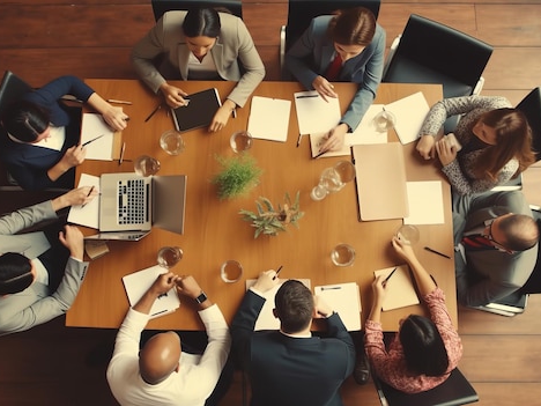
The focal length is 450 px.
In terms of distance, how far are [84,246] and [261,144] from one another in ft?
3.08

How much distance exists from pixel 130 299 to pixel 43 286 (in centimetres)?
46

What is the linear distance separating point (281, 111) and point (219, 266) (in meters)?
0.81

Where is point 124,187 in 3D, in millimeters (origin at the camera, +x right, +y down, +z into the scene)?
(-677, -70, 2080)

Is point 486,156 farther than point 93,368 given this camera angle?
No

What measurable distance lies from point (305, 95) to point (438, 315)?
119 centimetres

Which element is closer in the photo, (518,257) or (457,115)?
(518,257)

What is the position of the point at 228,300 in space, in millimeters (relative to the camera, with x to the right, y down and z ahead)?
(-189, 436, 2015)

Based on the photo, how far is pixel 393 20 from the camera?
126 inches

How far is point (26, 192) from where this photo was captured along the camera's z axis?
291 centimetres

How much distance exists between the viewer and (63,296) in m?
1.98

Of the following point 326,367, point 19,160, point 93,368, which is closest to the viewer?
point 326,367

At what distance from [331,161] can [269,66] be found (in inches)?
49.5

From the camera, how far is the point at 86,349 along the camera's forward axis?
2750 mm

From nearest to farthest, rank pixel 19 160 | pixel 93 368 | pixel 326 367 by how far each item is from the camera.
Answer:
1. pixel 326 367
2. pixel 19 160
3. pixel 93 368

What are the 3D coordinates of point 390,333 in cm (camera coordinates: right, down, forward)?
(68, 74, 253)

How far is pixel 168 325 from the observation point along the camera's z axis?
2.01 metres

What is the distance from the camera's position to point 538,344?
2.76 metres

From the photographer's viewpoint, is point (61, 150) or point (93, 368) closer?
point (61, 150)

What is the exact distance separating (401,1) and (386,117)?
1489 millimetres

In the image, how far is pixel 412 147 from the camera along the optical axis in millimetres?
2161

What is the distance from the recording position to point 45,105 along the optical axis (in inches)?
85.3

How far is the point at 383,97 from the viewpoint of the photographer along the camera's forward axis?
223 centimetres
